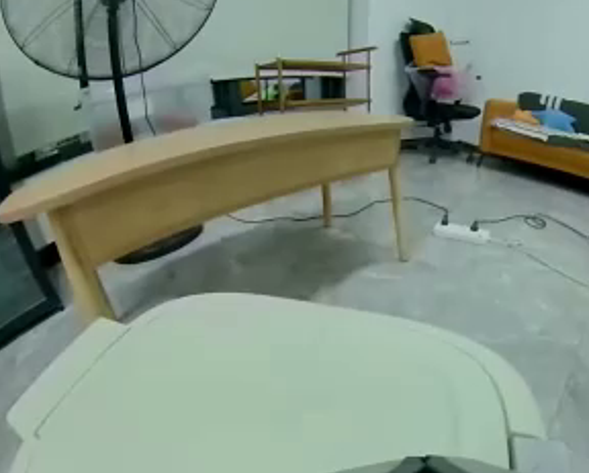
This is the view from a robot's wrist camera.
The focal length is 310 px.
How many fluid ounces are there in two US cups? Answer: 16 fluid ounces
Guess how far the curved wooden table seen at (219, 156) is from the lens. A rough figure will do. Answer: about 573 millimeters
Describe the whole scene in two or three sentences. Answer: A wooden table stands in a room with a large black fan behind it and a pale, rounded surface in the foreground. Further back are a wooden rack, a dark office chair holding an orange cushion, and an orange sofa on the right. A white power strip with black cables lies on the floor.
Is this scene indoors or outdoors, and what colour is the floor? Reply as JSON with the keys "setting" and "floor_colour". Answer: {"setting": "indoors", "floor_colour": "grey"}
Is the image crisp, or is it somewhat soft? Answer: It is somewhat soft, with little fine detail visible.
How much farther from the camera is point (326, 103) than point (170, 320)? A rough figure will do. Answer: about 1660 millimeters
